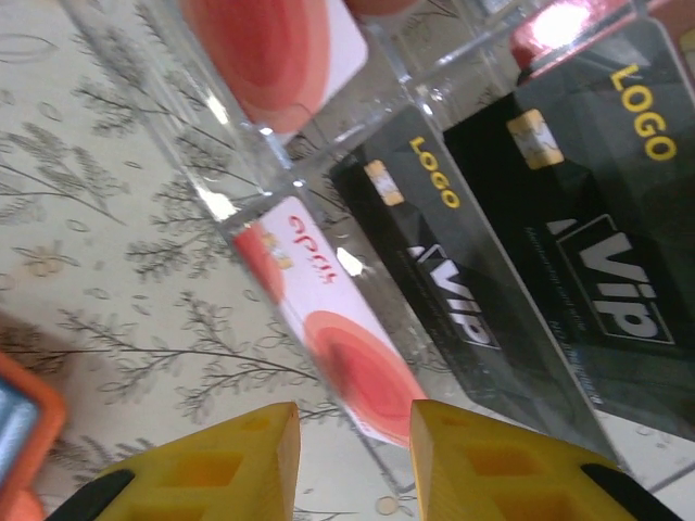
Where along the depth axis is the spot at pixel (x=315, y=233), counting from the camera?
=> 104 mm from the camera.
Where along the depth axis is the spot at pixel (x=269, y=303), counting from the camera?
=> 150 mm from the camera.
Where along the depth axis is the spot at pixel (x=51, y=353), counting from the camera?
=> 143 mm from the camera.
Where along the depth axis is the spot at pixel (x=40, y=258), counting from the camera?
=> 139 mm from the camera.
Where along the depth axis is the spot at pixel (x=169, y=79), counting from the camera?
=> 138 mm from the camera.
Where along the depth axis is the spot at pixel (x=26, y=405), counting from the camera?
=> 118 mm from the camera.
